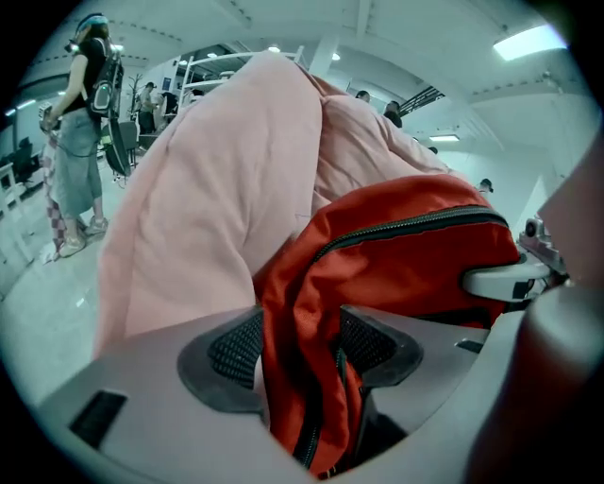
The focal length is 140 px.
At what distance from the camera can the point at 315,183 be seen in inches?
8.00

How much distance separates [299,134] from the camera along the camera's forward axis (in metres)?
0.126

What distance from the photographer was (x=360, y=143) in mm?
182

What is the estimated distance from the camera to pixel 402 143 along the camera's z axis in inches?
7.58

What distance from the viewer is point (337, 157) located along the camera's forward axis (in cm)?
19.1

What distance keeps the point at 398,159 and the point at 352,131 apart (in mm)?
93

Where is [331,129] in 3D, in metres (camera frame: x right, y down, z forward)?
(0.044, -0.168, 0.184)

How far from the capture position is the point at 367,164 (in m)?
0.192

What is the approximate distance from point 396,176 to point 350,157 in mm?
88

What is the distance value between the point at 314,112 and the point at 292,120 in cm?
5.8

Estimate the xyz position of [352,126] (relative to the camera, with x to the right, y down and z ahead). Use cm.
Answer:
(7.5, -17.0, 17.6)

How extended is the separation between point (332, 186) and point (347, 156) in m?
0.052

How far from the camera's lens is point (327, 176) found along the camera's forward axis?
0.198 meters

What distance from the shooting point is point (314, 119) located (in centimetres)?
14.6

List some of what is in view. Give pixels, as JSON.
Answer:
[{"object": "red fabric", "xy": [310, 312]}]
